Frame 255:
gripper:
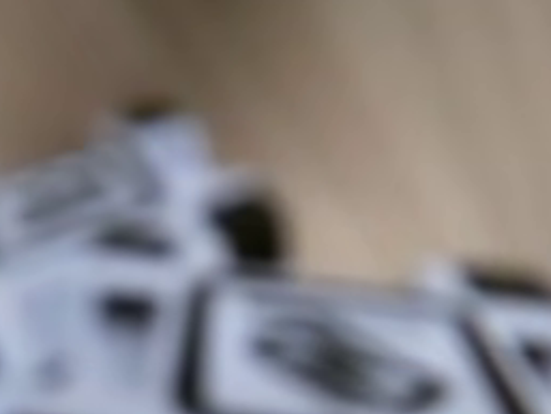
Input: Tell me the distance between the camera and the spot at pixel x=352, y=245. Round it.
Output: It's 6 inches away.
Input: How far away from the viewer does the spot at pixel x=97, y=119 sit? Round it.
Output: 5 inches from the camera.
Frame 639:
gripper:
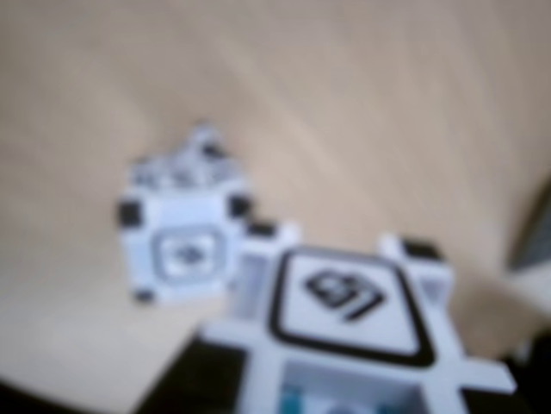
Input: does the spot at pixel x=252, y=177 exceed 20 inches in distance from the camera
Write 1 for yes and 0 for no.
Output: 0
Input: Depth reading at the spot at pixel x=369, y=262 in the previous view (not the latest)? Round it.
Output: Maybe 6 inches.
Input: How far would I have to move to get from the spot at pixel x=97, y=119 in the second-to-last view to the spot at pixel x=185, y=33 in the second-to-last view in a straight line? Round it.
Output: About 1 inch, straight-line.
